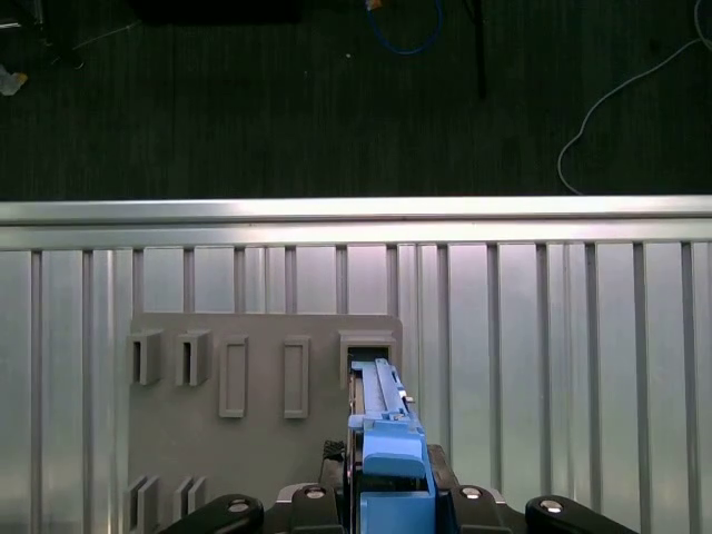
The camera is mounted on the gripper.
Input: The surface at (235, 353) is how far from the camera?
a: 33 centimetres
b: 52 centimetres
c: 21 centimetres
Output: a
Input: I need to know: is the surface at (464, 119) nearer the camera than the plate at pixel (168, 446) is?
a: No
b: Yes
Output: a
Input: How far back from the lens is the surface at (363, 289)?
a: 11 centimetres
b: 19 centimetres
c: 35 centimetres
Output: c
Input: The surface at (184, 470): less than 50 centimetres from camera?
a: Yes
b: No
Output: a
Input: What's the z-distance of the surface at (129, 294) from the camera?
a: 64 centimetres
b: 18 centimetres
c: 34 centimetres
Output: c
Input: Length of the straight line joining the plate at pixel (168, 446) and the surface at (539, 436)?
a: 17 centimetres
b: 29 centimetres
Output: b
